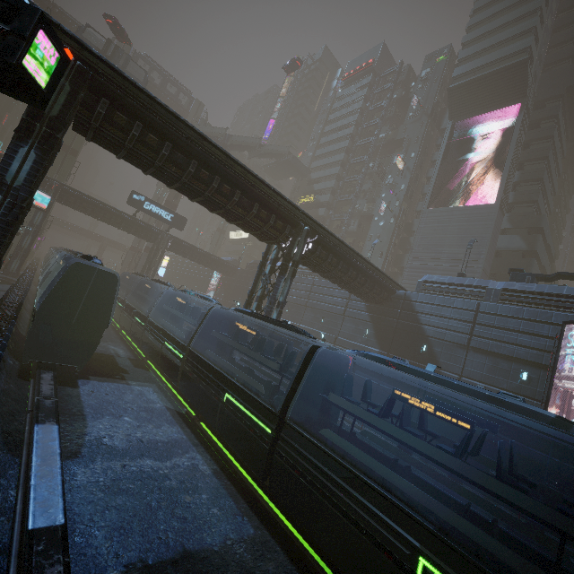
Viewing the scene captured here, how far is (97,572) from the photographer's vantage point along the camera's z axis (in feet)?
19.8

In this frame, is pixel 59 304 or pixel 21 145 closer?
pixel 21 145

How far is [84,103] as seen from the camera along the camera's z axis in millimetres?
11617

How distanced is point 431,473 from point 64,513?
9.25 m

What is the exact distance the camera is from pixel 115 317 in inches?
1189

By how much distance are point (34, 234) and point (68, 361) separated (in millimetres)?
29211

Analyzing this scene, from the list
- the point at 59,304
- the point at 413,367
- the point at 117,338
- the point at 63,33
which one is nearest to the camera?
the point at 413,367

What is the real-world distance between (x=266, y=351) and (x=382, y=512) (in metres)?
6.85

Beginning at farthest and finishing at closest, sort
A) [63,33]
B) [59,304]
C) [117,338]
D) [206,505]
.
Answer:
[117,338] > [59,304] > [63,33] > [206,505]

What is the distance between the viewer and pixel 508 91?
37.2 m

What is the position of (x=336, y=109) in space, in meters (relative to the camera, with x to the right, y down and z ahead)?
(11.02, -39.23, 63.56)

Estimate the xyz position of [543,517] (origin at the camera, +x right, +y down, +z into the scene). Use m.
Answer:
(4.50, 4.06, 5.04)

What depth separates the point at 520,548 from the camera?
6.66 metres

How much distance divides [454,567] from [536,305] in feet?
69.2

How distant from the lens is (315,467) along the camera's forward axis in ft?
26.8

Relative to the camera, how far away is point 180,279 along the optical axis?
68.2 meters

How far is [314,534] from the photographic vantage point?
775 centimetres

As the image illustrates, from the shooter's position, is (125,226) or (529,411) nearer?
(529,411)

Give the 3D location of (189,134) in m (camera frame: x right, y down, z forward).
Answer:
(-4.66, -7.27, 13.73)

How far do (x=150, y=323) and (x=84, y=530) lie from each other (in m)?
16.0

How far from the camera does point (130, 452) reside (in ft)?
34.3

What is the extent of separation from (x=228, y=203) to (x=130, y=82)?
6.41 metres
